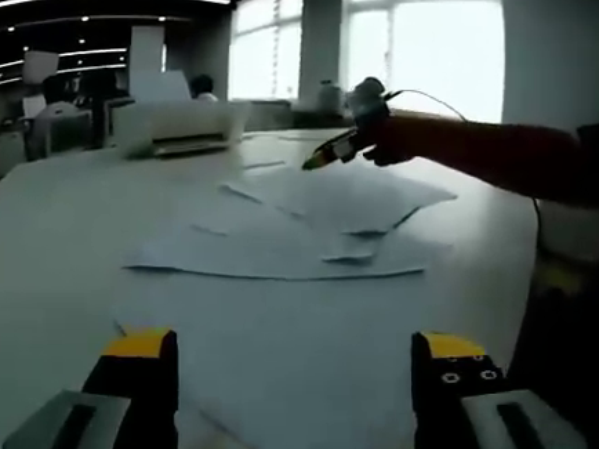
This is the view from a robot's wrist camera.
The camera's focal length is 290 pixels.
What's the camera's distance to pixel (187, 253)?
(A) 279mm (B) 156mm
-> (A)
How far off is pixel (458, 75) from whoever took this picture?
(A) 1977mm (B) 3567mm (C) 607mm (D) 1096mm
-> (A)
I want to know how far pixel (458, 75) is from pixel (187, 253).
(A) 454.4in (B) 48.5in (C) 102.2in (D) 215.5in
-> (C)
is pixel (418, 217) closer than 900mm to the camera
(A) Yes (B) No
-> (A)
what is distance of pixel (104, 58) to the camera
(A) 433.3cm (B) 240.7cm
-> (A)
